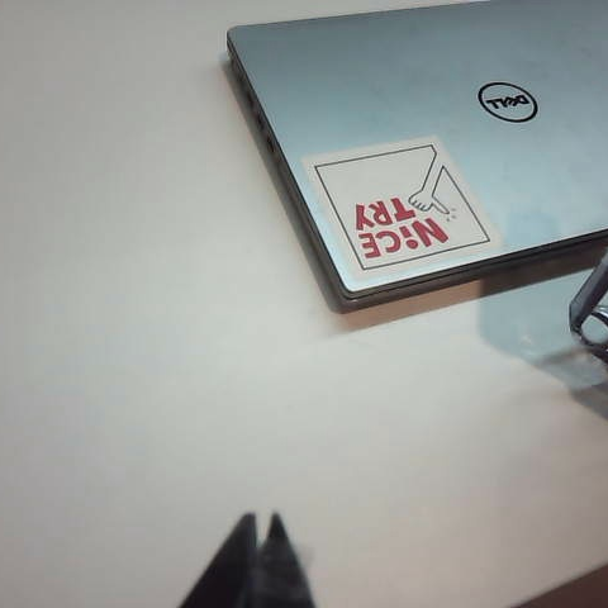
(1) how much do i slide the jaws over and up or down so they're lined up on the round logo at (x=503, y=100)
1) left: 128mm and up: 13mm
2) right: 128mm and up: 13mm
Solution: 2
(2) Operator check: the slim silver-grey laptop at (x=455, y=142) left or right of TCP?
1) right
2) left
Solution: 1
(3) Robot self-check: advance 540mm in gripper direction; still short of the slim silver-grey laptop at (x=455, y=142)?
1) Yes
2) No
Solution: 2
